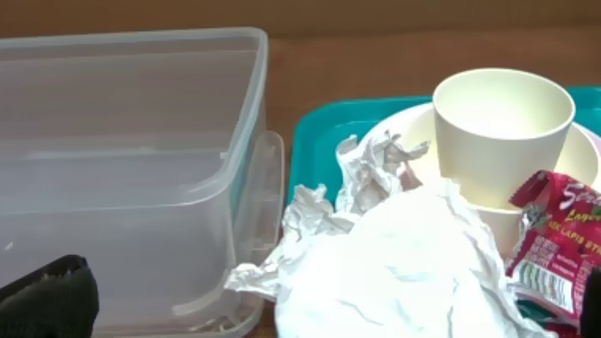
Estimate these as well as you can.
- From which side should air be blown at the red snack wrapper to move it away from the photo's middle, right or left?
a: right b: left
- b
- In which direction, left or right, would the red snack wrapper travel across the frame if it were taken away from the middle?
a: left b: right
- b
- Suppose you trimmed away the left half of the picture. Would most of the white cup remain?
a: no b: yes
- b
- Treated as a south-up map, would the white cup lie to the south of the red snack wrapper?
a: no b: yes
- b
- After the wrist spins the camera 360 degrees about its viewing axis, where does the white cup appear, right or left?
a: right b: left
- a
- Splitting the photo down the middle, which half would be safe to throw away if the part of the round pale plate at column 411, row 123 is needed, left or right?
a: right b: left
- b
